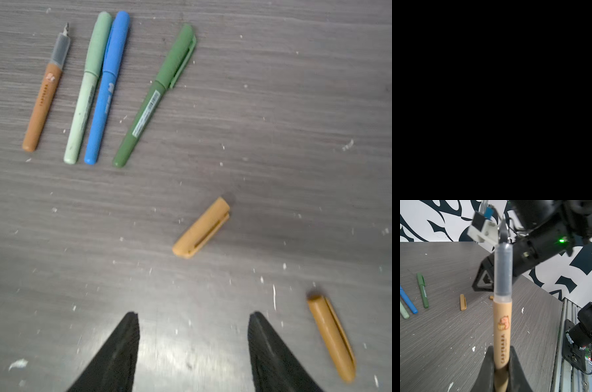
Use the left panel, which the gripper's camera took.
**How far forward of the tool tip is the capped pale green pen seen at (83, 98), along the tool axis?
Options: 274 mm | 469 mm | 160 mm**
160 mm

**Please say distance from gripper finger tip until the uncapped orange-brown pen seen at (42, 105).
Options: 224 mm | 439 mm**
224 mm

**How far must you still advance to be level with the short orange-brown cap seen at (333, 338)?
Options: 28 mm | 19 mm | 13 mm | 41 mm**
41 mm

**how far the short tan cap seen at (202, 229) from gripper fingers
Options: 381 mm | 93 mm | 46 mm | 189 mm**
93 mm

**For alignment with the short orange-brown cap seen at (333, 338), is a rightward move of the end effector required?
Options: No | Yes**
Yes

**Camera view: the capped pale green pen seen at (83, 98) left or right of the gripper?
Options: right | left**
left

